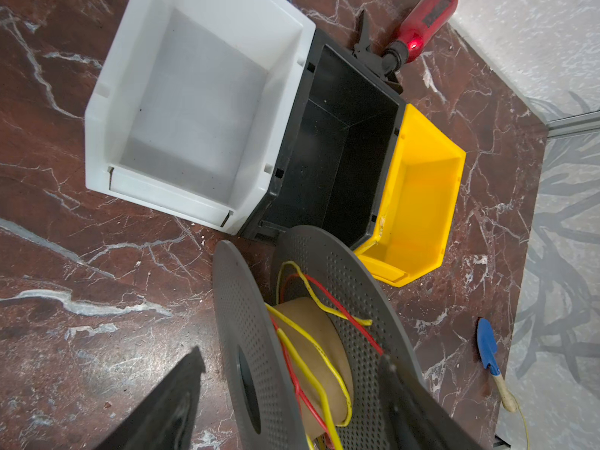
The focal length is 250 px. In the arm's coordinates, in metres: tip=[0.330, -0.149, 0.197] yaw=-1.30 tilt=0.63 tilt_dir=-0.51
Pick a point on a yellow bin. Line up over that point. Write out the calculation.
Yellow bin: at (404, 250)
Going straight down, the gripper lands at: (202, 272)
Offset right in the image: about 0.264 m
Offset up in the image: about 0.008 m
Image right, in the arm's axes = (cos(yaw), sin(yaw)) = (cos(-1.30), sin(-1.30)) = (0.267, -0.964)
Image up, in the arm's axes = (-sin(yaw), cos(yaw)) = (0.964, 0.267)
Move = offset right * image right + offset up * image up = 0.264 * (0.267, -0.964) + 0.008 * (0.964, 0.267) = (0.078, -0.252) m
Goal = tip + move = (0.330, -0.149) + (0.078, -0.252) = (0.408, -0.401) m
Length of the move = sqrt(0.078^2 + (-0.252)^2) = 0.264 m
Lined up before moving (within 0.02 m)? 0.264 >= 0.02, so no
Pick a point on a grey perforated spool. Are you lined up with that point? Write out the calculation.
Grey perforated spool: at (308, 246)
Going straight down, the gripper lands at: (202, 272)
Offset right in the image: about 0.072 m
Offset up in the image: about 0.030 m
Image right, in the arm's axes = (cos(yaw), sin(yaw)) = (cos(-1.30), sin(-1.30)) = (0.267, -0.964)
Image up, in the arm's axes = (-sin(yaw), cos(yaw)) = (0.964, 0.267)
Move = offset right * image right + offset up * image up = 0.072 * (0.267, -0.964) + 0.030 * (0.964, 0.267) = (0.048, -0.061) m
Goal = tip + move = (0.330, -0.149) + (0.048, -0.061) = (0.378, -0.210) m
Length of the move = sqrt(0.048^2 + (-0.061)^2) = 0.078 m
Lined up (within 0.02 m)? 0.078 >= 0.02, so no
